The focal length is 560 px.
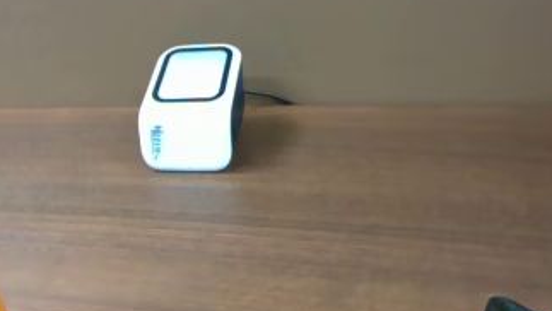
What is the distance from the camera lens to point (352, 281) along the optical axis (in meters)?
0.379

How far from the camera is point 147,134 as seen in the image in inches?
19.94

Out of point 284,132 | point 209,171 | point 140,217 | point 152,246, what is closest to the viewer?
point 152,246

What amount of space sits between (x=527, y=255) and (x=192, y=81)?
313mm

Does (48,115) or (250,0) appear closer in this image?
(250,0)

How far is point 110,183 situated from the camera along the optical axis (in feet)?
1.674

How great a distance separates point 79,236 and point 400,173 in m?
0.275

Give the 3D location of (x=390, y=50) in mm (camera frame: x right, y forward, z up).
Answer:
(119, 600, 112)

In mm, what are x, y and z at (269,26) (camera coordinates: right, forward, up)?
(-9, 605, 142)

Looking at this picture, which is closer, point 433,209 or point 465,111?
point 433,209

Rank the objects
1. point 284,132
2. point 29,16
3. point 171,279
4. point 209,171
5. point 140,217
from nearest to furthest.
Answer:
point 171,279, point 140,217, point 209,171, point 284,132, point 29,16

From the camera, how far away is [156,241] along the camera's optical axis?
1.404 ft

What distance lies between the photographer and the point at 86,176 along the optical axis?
1.716 feet

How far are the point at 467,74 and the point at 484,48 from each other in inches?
1.22

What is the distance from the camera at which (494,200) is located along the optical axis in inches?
17.75

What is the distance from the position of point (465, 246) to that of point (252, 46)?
32.4 cm

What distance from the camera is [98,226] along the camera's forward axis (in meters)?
0.448

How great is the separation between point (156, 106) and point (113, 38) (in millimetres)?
179

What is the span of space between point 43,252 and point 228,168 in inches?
7.13

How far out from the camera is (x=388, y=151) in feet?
1.742

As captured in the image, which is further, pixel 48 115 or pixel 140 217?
pixel 48 115

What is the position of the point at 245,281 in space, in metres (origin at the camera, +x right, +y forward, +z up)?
(-0.022, 0.384, -0.085)

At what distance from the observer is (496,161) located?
19.82 inches
